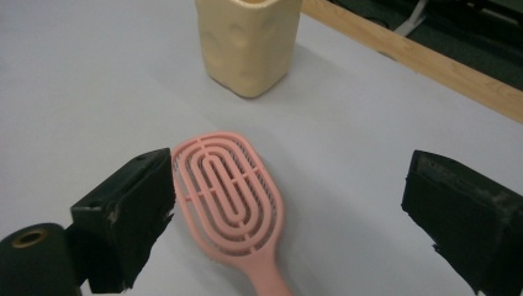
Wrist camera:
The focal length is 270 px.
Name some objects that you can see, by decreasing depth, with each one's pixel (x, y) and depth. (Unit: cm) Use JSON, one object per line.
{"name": "beige ceramic cup", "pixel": [247, 46], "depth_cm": 23.9}
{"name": "pink hair brush", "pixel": [232, 209], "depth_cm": 20.3}

